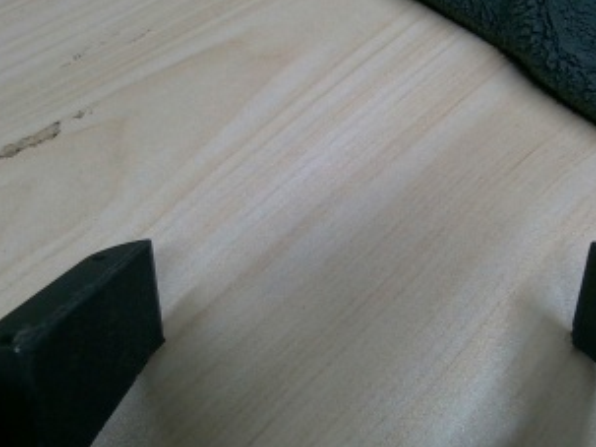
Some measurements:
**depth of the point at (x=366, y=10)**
~14.6 cm

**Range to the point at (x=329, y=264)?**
~10.6 cm

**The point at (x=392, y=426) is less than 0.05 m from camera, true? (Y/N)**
N

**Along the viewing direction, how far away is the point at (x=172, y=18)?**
~14.9 cm

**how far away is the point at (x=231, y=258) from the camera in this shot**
~10.8 cm

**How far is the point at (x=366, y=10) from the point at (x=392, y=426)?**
~13.0 cm

